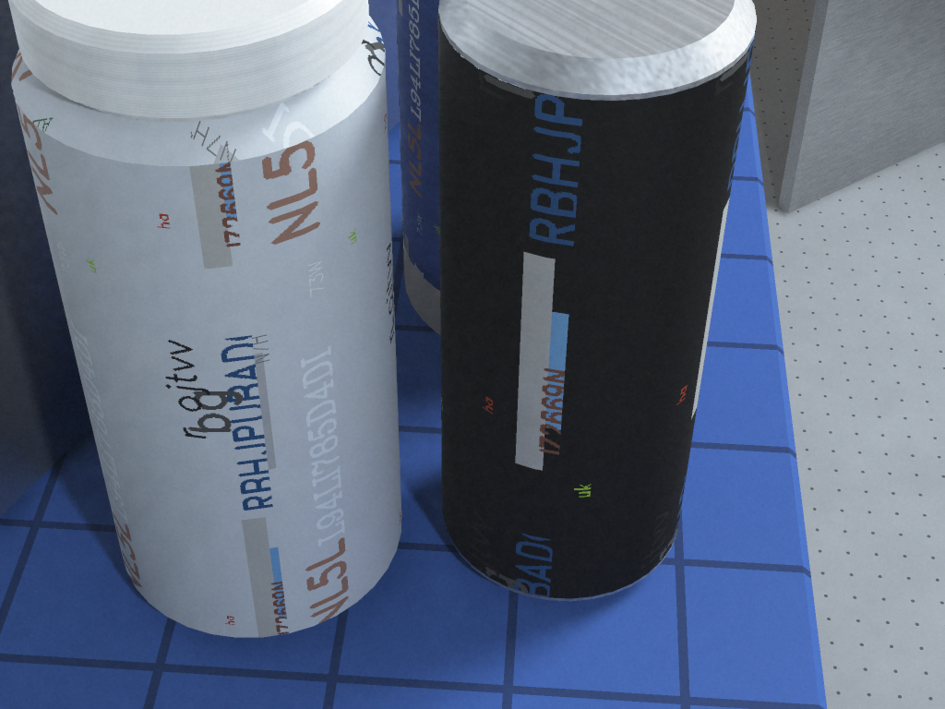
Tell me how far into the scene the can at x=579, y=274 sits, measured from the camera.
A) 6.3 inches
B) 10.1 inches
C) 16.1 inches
B) 10.1 inches
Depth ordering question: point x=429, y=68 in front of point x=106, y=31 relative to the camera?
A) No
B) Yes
A) No
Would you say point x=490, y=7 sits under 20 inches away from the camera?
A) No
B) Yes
B) Yes
